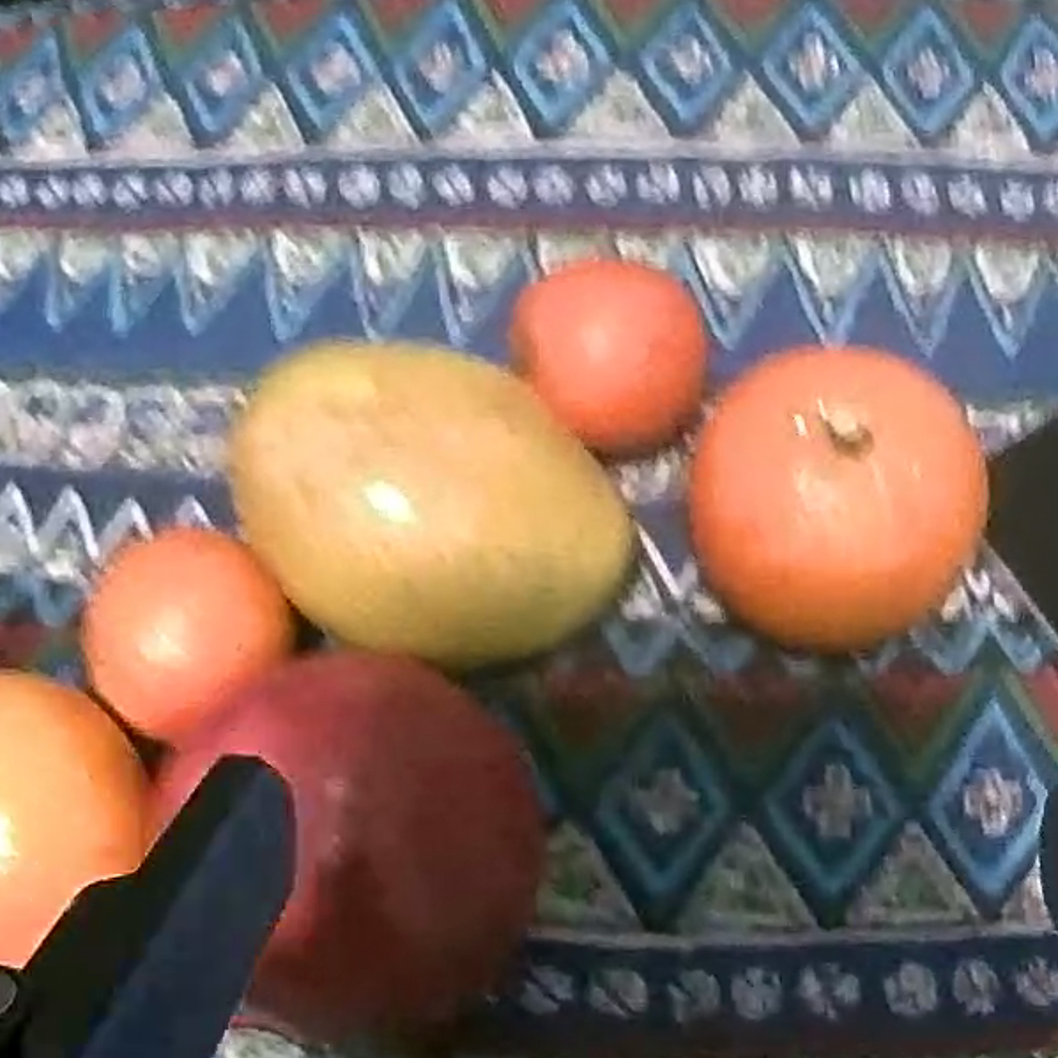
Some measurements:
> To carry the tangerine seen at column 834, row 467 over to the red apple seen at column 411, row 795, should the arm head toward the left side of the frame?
Yes
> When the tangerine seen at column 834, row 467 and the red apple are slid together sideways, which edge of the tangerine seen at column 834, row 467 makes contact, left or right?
Left
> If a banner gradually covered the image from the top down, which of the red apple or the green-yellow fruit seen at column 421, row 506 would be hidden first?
The green-yellow fruit
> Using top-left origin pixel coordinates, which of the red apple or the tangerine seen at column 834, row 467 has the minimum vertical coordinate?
The tangerine
